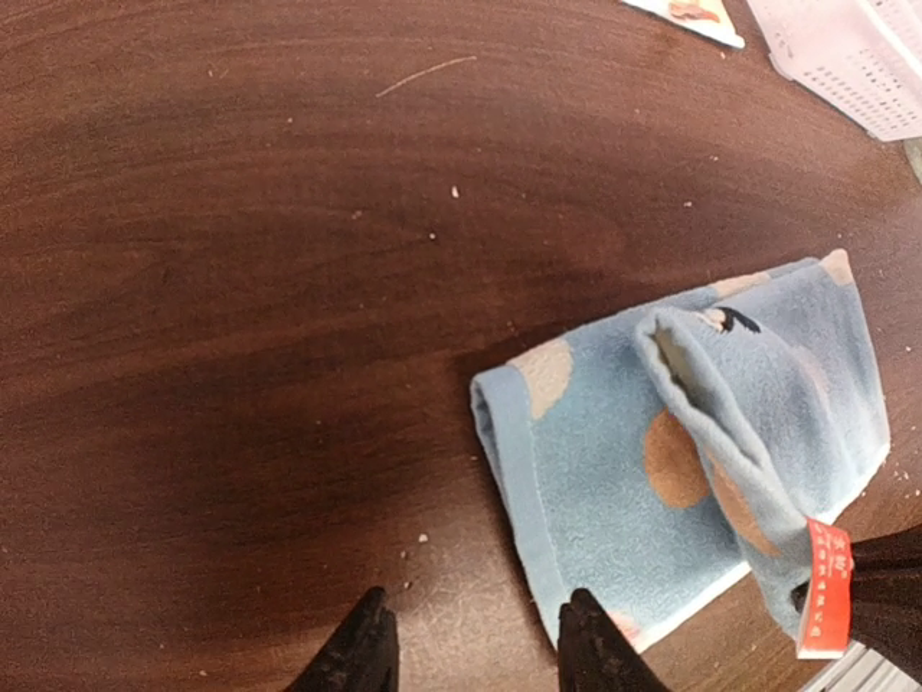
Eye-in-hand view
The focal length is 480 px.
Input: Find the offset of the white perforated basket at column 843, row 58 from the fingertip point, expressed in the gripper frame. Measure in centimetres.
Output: Estimate: 26.6 centimetres to the right, 19.0 centimetres up and 24.3 centimetres forward.
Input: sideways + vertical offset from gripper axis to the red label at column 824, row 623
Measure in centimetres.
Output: Translate 8.6 centimetres to the right and 0.8 centimetres down.
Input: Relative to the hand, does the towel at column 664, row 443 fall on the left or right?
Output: Should be right.
